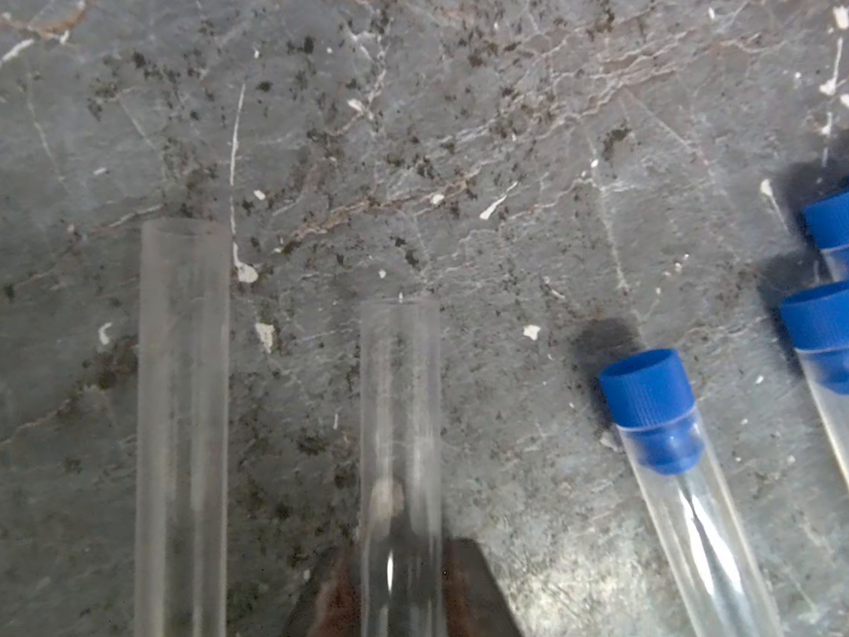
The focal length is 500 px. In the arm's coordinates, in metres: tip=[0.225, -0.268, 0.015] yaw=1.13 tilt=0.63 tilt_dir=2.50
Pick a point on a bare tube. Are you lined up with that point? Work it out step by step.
Bare tube: at (400, 517)
Going straight down, the gripper lands at: (395, 570)
Error right in the picture ~ 0.000 m
Error up in the picture ~ 0.009 m
Picture right, in the arm's axes = (cos(yaw), sin(yaw)) = (cos(1.13), sin(1.13)) = (0.427, 0.904)
Picture up, in the arm's axes = (-sin(yaw), cos(yaw)) = (-0.904, 0.427)
Move = error right * picture right + error up * picture up = 0.000 * (0.427, 0.904) + 0.009 * (-0.904, 0.427) = (-0.008, 0.004) m
New position = tip + move = (0.225, -0.268) + (-0.008, 0.004) = (0.217, -0.264) m
Length of the move = sqrt((-0.008)**2 + 0.004**2) = 0.009 m
Lined up (within 0.02 m)? 0.009 < 0.02, so yes
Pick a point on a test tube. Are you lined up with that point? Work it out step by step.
Test tube: at (645, 383)
Going straight down, the gripper lands at: (395, 570)
Error right in the picture ~ 0.046 m
Error up in the picture ~ 0.034 m
Picture right, in the arm's axes = (cos(yaw), sin(yaw)) = (cos(1.13), sin(1.13)) = (0.427, 0.904)
Picture up, in the arm's axes = (-sin(yaw), cos(yaw)) = (-0.904, 0.427)
Move = error right * picture right + error up * picture up = 0.046 * (0.427, 0.904) + 0.034 * (-0.904, 0.427) = (-0.011, 0.056) m
New position = tip + move = (0.225, -0.268) + (-0.011, 0.056) = (0.214, -0.212) m
Length of the move = sqrt((-0.011)**2 + 0.056**2) = 0.057 m
Lined up (within 0.02 m)? 0.057 >= 0.02, so no
